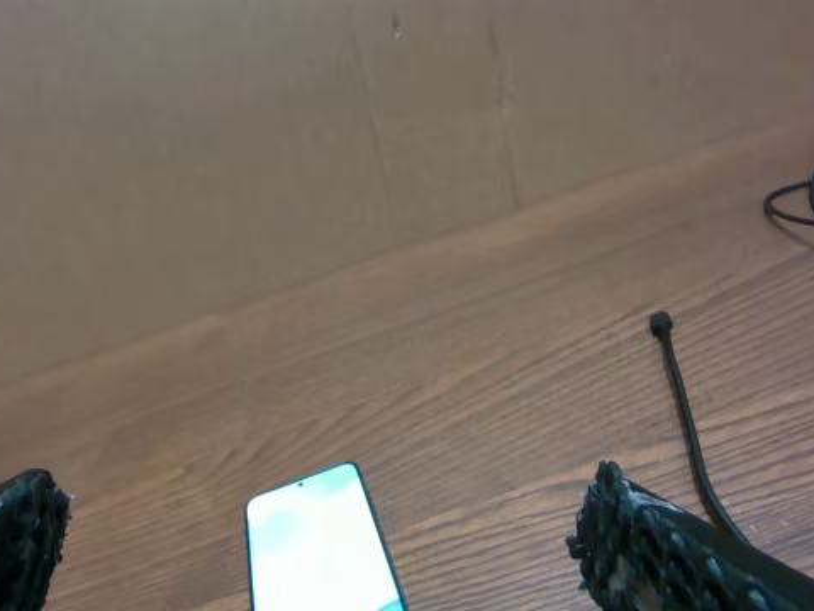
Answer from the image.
The left/right displacement of the phone @ (319, 552) relative to the tool tip is 0.6cm to the left.
To point straight at the phone @ (319, 552), the robot's hand shifts in its camera picture down.
In the gripper's forward direction, the gap from the tips to the phone @ (319, 552) measures 13.8cm.
